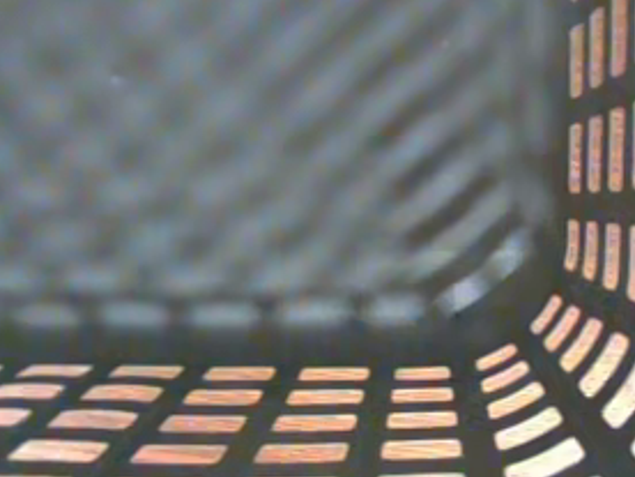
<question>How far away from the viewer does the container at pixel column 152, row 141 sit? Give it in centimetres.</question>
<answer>31.9</answer>
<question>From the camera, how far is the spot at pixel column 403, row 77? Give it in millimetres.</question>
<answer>300</answer>
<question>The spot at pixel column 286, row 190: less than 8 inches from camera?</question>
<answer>no</answer>
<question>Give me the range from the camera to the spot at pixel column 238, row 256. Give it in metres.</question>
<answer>0.315</answer>
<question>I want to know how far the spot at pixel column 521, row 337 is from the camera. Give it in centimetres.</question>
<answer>28.8</answer>
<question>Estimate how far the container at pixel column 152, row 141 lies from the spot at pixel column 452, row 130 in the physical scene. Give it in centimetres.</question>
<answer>12.2</answer>
